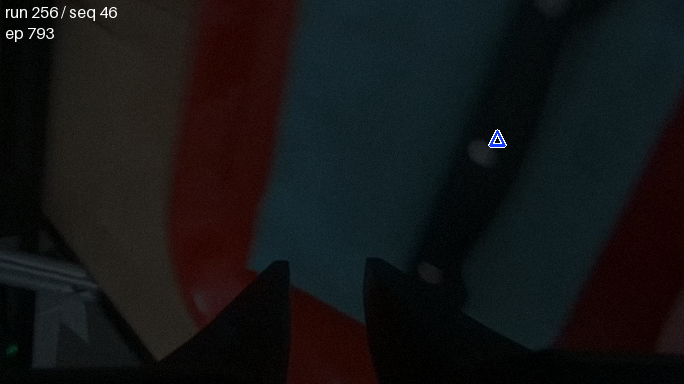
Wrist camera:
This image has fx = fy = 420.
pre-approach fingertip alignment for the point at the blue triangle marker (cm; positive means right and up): (4.9, 3.2)
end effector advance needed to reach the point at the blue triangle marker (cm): 2.0
